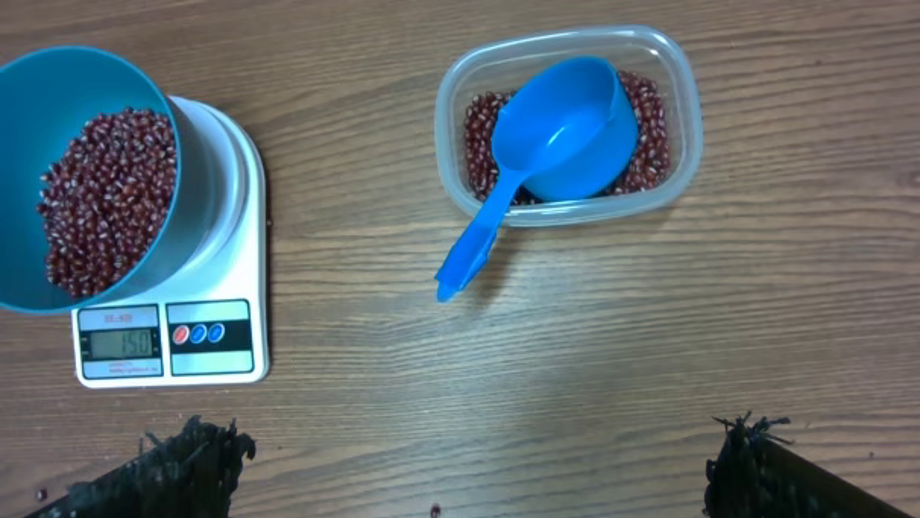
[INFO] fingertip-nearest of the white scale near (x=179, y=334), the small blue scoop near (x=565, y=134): the small blue scoop
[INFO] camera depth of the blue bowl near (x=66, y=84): 33.0 cm
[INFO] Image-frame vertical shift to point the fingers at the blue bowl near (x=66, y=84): up
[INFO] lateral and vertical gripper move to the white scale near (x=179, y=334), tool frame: left by 23.0 cm / down by 12.6 cm
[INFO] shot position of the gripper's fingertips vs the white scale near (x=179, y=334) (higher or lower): lower
